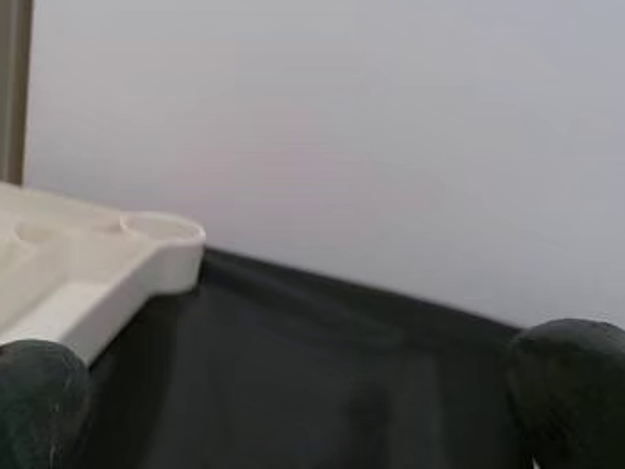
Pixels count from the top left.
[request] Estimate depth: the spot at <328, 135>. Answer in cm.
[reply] About 49.2 cm.
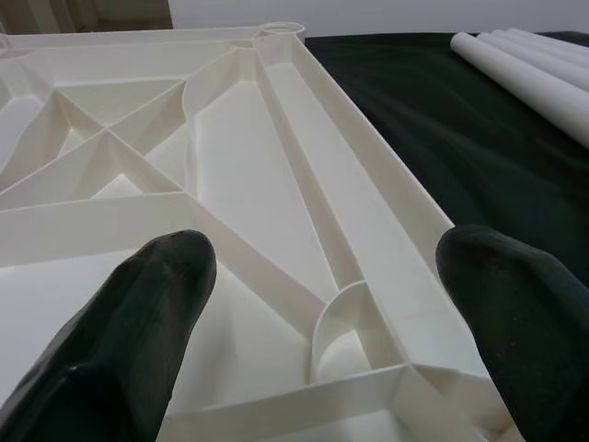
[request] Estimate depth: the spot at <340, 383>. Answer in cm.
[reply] About 11.2 cm.
